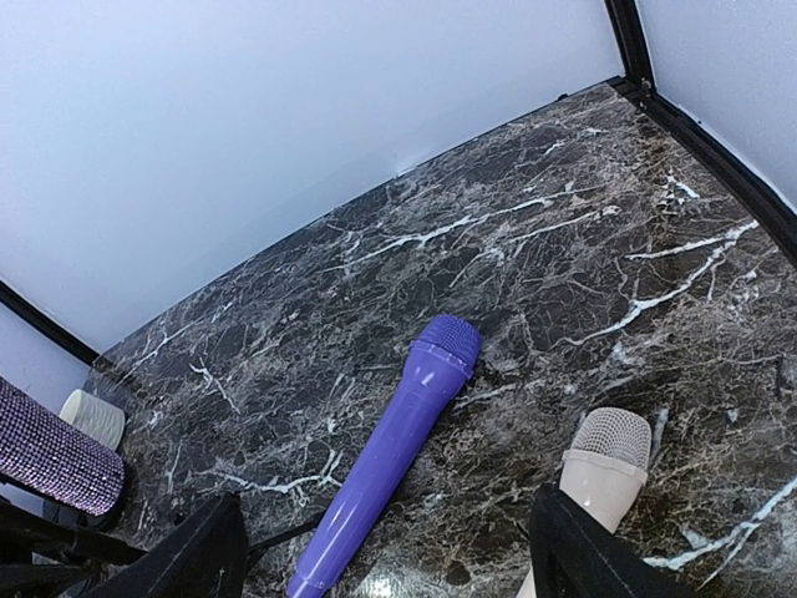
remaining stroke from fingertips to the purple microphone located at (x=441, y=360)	17.5 cm.
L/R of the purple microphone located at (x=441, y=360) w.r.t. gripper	Right.
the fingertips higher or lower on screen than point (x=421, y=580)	Higher.
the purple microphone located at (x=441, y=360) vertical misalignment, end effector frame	Down by 7.1 cm.
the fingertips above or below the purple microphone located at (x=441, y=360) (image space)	Below.
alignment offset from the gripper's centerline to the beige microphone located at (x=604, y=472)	Right by 10.7 cm, down by 6.8 cm.
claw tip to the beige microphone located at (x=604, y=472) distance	14.2 cm.
